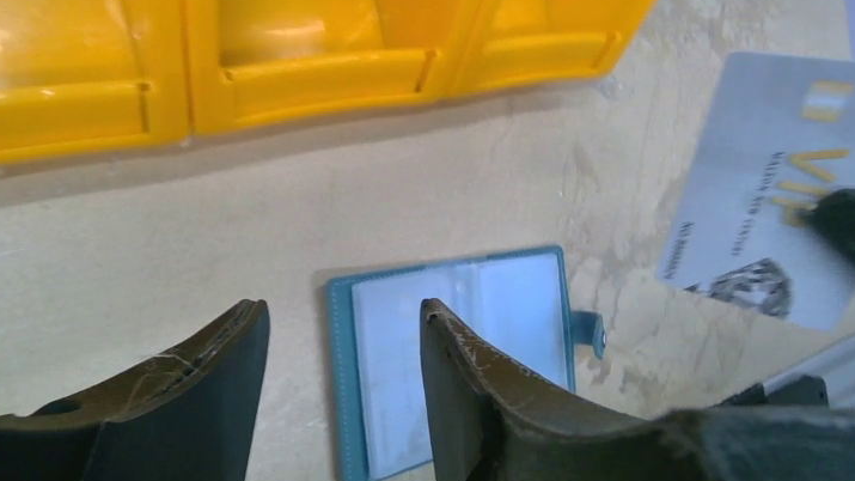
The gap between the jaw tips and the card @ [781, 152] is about 14.4 centimetres.
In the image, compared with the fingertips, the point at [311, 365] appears lower.
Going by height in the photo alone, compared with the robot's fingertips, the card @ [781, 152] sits higher.
